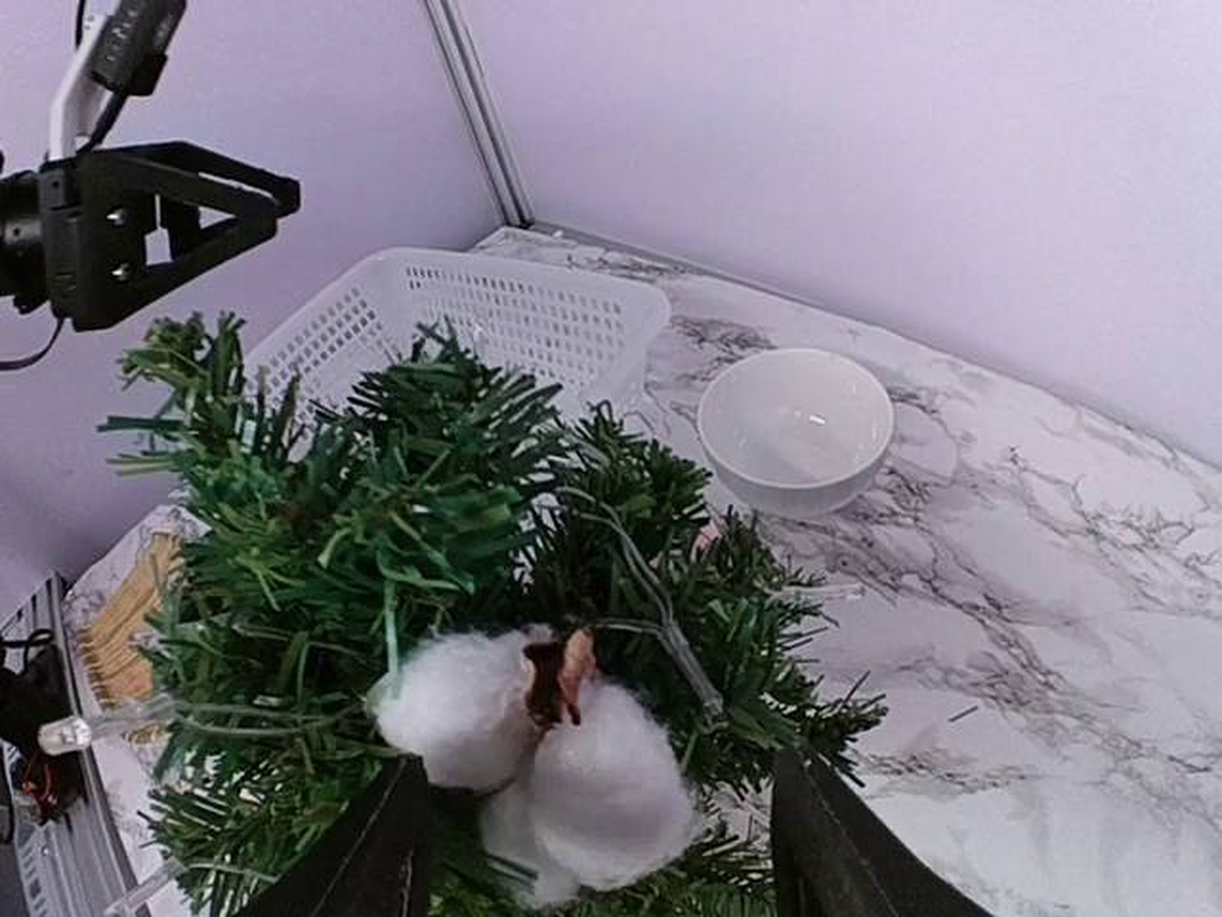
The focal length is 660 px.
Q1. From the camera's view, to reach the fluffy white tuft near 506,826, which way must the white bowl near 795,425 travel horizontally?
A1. left

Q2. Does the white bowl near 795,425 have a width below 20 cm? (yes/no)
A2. yes

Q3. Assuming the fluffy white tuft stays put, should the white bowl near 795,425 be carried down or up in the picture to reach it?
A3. down

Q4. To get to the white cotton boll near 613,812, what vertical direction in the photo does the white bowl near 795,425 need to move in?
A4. down

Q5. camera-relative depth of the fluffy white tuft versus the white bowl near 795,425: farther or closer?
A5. closer

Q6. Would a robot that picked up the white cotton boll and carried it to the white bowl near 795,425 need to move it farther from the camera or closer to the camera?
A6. farther

